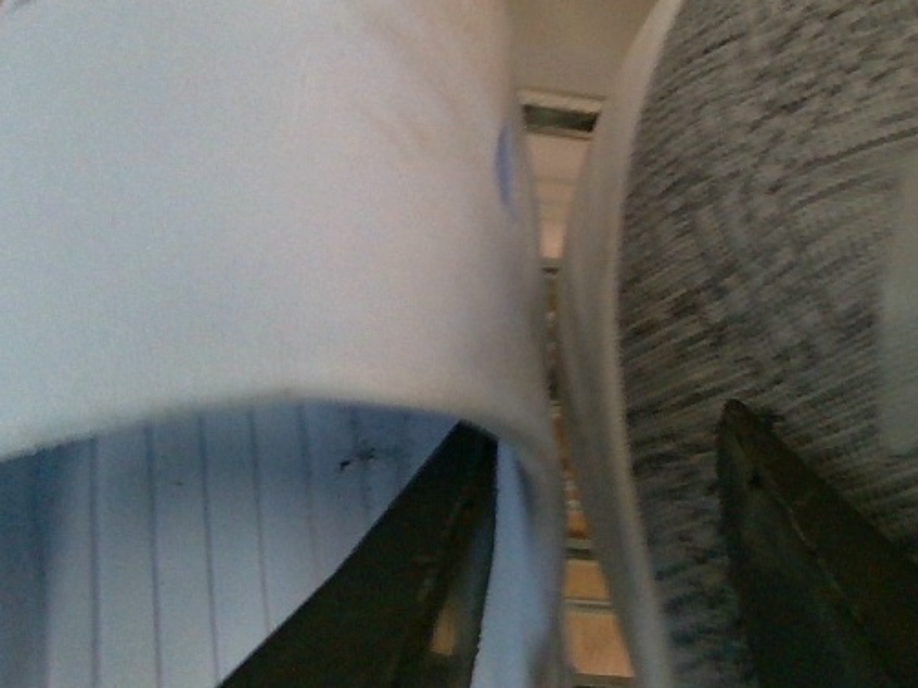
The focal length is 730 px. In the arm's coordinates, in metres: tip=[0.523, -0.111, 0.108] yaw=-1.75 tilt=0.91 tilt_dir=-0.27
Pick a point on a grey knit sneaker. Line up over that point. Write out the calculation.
Grey knit sneaker: pixel (887, 68)
Where the gripper would land: (607, 427)
Offset right in the picture ≈ 0.037 m
Offset up in the picture ≈ 0.048 m
Picture right, in the arm's axes = (cos(yaw), sin(yaw)) = (cos(-1.75), sin(-1.75)) = (-0.178, -0.984)
Picture up, in the arm's axes = (-sin(yaw), cos(yaw)) = (0.984, -0.178)
Move = offset right · picture right + offset up · picture up = 0.037 · (-0.178, -0.984) + 0.048 · (0.984, -0.178) = (0.041, -0.045) m
Target = tip + move = (0.523, -0.111) + (0.041, -0.045) = (0.564, -0.156) m
Length of the move = √(0.041² + (-0.045)²) = 0.061 m
Lined up to begin with (within 0.02 m)? 0.061 ≥ 0.02, so no
